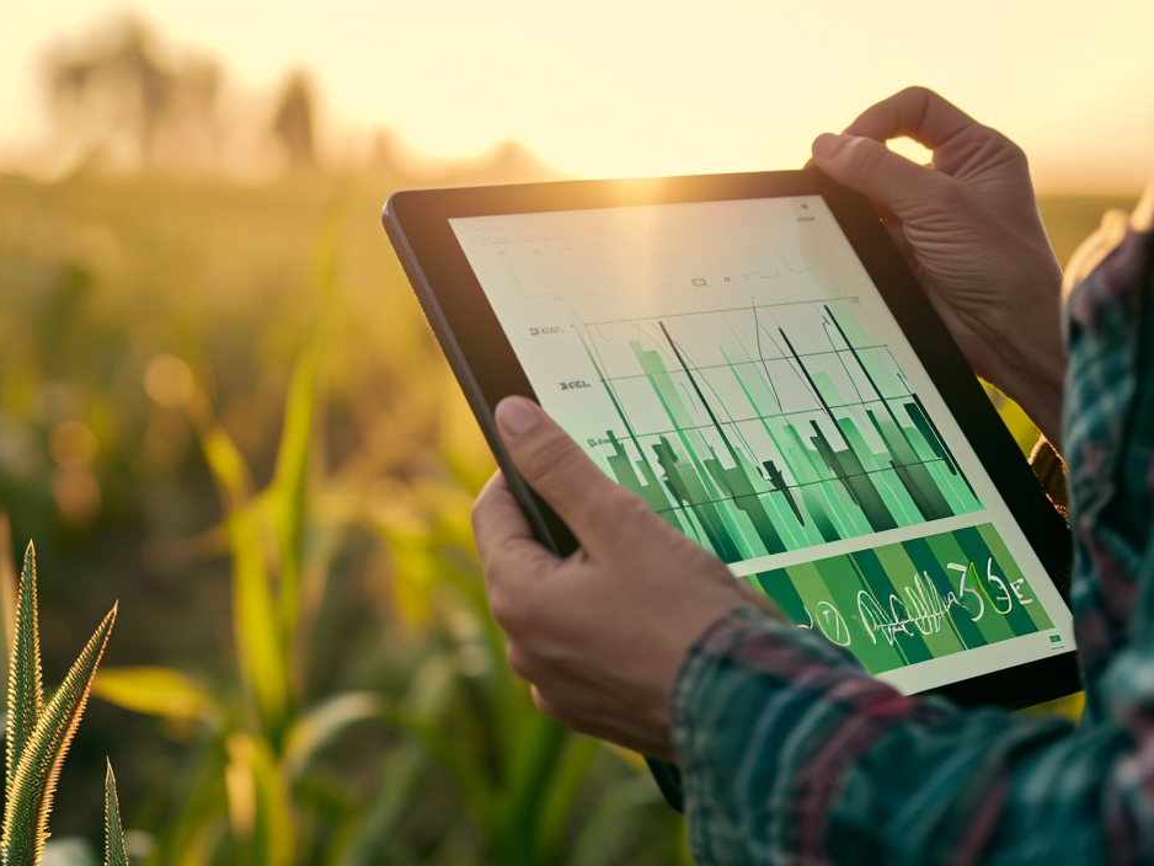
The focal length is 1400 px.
Hey, how wide's the tablet near x=760, y=404, in mm?
164 mm
